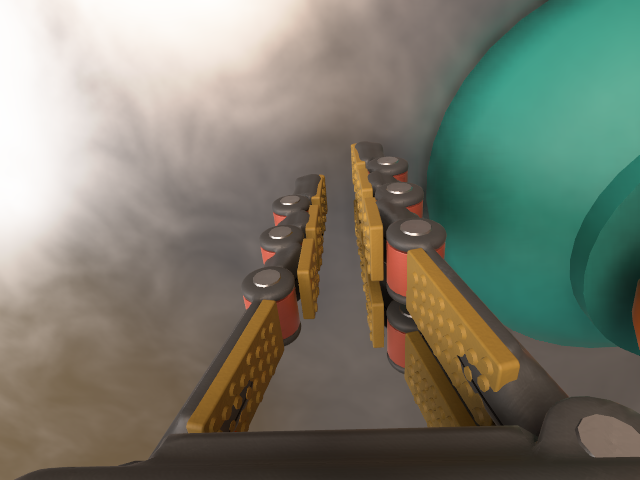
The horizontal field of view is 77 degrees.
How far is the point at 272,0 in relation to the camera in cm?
17.3

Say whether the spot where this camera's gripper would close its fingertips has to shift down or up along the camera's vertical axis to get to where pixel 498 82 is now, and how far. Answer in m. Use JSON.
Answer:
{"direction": "up", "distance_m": 0.049}

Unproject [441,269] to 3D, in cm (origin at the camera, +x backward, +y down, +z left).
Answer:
(-8.7, 0.6, -2.6)

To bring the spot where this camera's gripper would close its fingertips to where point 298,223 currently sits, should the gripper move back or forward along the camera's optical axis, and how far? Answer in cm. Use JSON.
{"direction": "back", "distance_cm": 2.9}

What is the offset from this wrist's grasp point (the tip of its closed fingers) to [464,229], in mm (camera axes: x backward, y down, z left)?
(-10, 8, -56)

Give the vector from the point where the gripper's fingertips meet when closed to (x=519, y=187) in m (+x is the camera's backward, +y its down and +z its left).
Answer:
(0.013, -0.007, -0.069)

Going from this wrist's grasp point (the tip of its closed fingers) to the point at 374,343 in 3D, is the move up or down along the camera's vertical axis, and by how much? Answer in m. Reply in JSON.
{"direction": "down", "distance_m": 0.046}

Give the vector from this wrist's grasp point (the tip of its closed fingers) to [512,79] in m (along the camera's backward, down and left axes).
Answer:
(0.016, -0.048, -0.065)

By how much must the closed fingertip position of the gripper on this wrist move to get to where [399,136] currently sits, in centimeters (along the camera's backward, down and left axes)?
(-3.1, -3.9, -3.1)

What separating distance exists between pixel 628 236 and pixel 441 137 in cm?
8.7

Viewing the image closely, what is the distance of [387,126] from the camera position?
19.7 cm

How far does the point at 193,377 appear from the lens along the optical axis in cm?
29.3

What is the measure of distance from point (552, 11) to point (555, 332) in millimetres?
141

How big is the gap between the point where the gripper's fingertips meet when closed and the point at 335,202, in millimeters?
51

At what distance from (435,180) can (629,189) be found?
0.078m

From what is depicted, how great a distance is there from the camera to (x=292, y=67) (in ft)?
0.610

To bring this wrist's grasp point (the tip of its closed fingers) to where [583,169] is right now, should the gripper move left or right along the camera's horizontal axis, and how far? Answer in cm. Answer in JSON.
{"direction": "right", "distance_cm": 8.3}

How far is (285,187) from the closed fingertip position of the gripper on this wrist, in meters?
0.057

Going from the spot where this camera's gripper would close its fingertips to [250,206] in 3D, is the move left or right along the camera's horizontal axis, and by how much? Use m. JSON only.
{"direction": "left", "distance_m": 0.047}

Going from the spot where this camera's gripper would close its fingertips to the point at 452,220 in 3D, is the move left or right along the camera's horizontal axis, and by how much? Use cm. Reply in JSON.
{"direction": "right", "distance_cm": 5.1}
